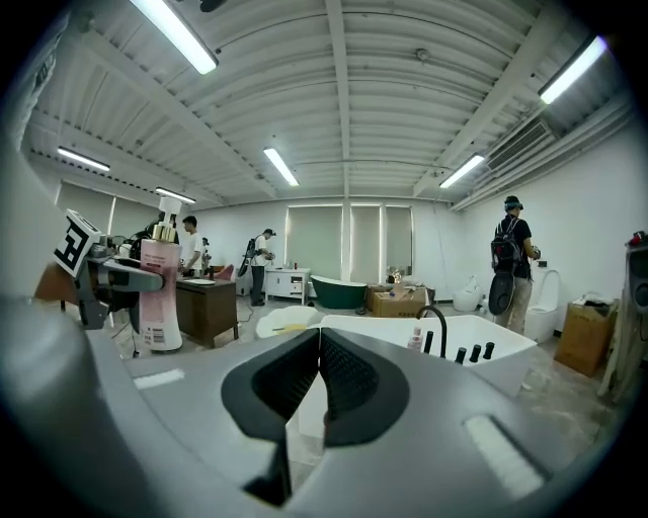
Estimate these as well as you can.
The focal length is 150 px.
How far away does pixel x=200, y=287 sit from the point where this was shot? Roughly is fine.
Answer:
around 1.3 meters
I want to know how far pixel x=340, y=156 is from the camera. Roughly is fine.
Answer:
around 2.6 meters
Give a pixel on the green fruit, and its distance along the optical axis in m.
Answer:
no green fruit visible
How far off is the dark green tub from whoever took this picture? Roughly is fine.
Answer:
around 3.2 meters
